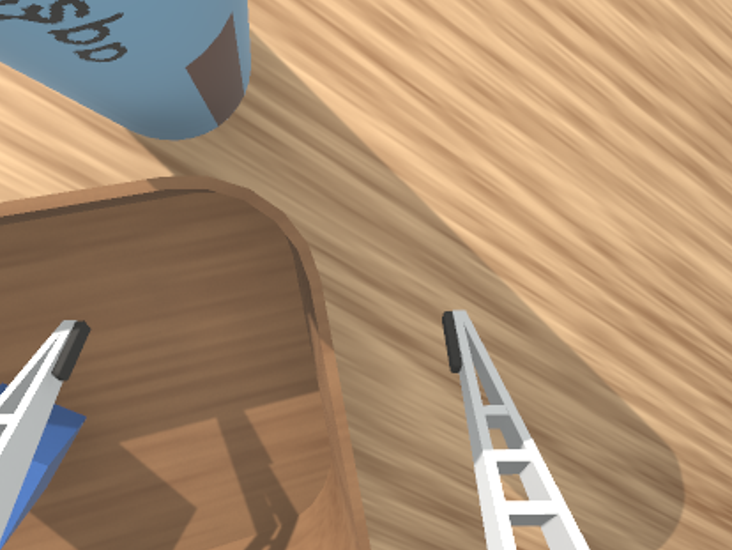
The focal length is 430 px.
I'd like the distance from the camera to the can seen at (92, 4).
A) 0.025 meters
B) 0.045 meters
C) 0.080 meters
B)
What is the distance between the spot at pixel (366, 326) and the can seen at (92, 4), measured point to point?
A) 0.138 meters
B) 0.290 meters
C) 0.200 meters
A)
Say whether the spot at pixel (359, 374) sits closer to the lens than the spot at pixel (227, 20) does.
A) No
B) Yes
A)
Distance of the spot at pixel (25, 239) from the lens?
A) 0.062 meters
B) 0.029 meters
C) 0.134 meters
C)
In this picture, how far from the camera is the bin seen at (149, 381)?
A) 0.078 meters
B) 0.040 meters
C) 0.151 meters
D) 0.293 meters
C)
